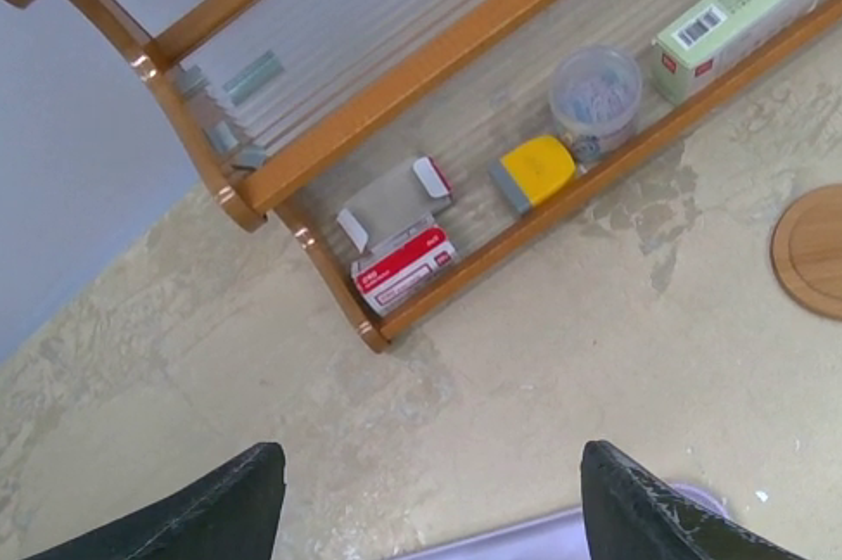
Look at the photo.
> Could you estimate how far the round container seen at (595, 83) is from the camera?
It's 45.6 centimetres away.
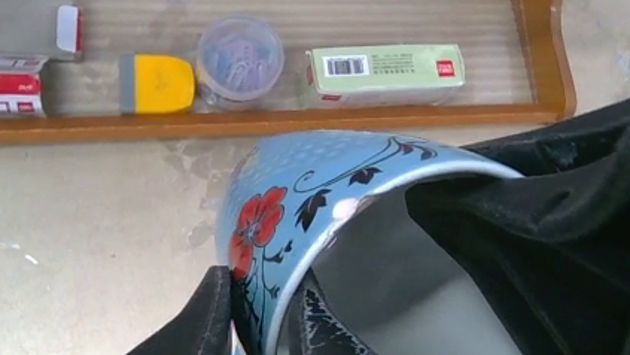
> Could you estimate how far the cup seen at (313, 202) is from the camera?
It's 12.4 centimetres away.
